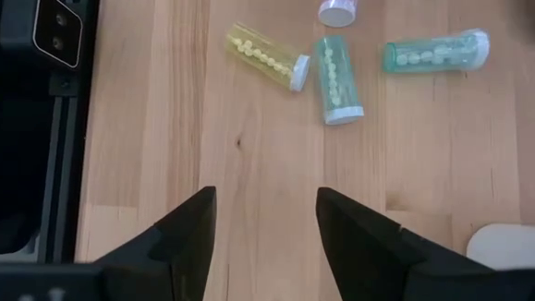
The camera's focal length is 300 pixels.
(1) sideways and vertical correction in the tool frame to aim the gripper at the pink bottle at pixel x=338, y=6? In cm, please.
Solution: To line the gripper up with the pink bottle at pixel x=338, y=6 in its own frame, it should move 6 centimetres to the right and 8 centimetres up.
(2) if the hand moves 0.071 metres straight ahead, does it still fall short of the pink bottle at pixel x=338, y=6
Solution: yes
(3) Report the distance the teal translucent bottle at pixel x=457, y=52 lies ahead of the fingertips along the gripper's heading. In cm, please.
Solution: The teal translucent bottle at pixel x=457, y=52: 13 centimetres.
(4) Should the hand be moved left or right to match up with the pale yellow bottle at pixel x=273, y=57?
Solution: Going by the photo, right.
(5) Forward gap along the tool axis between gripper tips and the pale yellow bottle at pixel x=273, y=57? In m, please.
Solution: It's 0.15 metres.
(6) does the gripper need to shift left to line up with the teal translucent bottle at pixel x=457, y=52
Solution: no
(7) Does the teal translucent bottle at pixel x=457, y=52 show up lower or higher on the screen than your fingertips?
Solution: The teal translucent bottle at pixel x=457, y=52 is higher in the photo.
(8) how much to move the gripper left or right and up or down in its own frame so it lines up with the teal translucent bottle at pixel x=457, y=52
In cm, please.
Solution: Move 14 centimetres to the right and 5 centimetres up.
